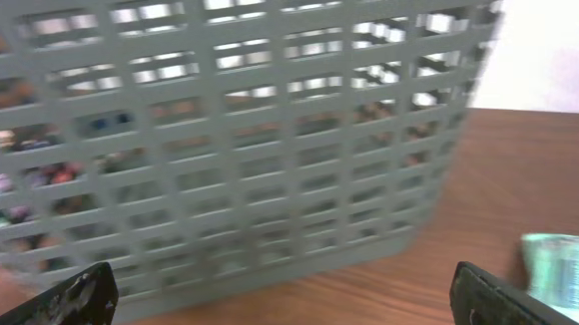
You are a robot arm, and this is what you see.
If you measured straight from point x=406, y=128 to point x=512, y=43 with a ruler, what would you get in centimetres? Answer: My estimate is 41.8 centimetres.
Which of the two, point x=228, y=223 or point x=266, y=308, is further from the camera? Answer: I think point x=266, y=308.
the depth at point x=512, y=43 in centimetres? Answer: 48.8 centimetres from the camera.
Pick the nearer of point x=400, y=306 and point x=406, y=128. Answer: Pretty sure it's point x=406, y=128.
